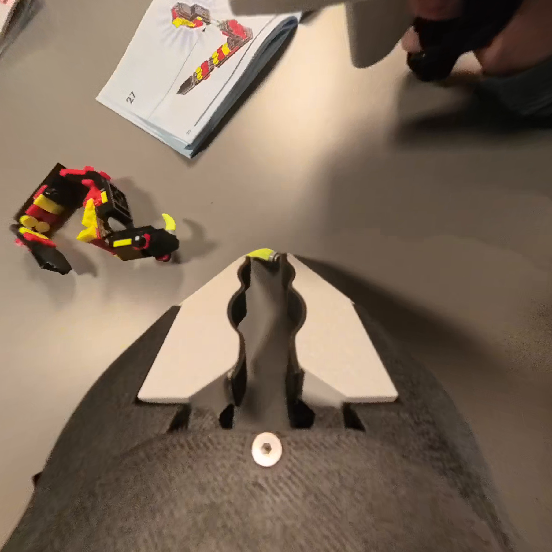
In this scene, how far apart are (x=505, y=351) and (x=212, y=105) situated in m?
0.234

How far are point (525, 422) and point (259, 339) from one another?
5.62 inches

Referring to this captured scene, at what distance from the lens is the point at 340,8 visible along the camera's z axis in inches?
7.59

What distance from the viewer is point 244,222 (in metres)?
0.164

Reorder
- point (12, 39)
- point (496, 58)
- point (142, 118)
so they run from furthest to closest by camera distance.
point (12, 39)
point (142, 118)
point (496, 58)

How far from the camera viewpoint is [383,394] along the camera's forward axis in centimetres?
6.5

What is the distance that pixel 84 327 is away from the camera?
15.8cm

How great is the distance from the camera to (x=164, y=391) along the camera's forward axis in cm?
6.3

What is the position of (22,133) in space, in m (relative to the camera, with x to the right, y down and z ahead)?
(-0.205, -0.115, 0.197)

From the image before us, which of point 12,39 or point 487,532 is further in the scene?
point 12,39

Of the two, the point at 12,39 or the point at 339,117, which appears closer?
the point at 339,117

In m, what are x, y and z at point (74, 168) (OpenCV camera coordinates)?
(-0.153, -0.082, 0.185)

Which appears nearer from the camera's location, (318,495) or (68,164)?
(318,495)

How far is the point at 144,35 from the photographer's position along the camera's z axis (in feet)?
0.635

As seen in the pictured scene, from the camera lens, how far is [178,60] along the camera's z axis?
7.32 inches

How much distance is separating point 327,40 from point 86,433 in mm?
261

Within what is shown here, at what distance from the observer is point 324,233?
0.158 m

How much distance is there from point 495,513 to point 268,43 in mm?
251

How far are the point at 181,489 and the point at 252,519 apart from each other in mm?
14

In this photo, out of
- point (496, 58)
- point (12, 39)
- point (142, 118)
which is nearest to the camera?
point (496, 58)

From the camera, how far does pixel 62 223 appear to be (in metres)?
0.176

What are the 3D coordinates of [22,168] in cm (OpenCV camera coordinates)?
(-19.9, -8.4, 18.9)

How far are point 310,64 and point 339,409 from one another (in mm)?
225
